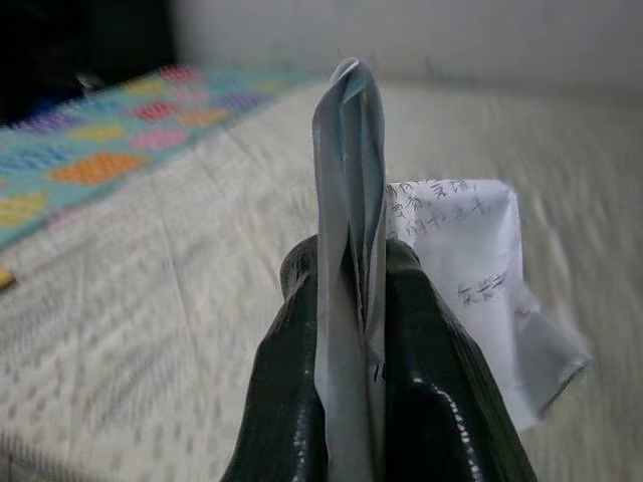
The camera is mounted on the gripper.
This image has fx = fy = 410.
<question>For the spot at pixel 178,435 and the spot at pixel 604,276, whose distance to the camera is larger?</question>
<answer>the spot at pixel 604,276</answer>
<question>For the spot at pixel 614,358 and the spot at pixel 34,459, whose distance to the camera is larger?</question>
<answer>the spot at pixel 614,358</answer>
<question>For the spot at pixel 311,257 and the spot at pixel 226,395, whose distance to the camera is larger?</question>
<answer>the spot at pixel 226,395</answer>
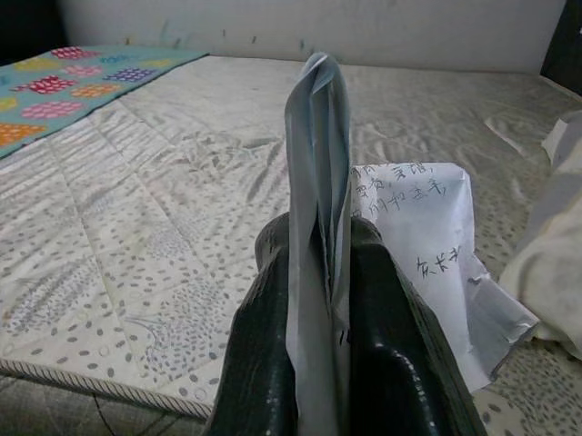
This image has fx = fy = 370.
<question>For the spot at pixel 400,173 and the spot at pixel 255,167, whose distance to the camera is larger?</question>
<answer>the spot at pixel 255,167</answer>
<question>For the spot at pixel 368,262 and the spot at pixel 67,377, whose distance to the camera is larger?</question>
<answer>the spot at pixel 67,377</answer>
<question>For the spot at pixel 73,182 and the spot at pixel 490,312, whose distance to the camera is larger?</question>
<answer>the spot at pixel 73,182</answer>
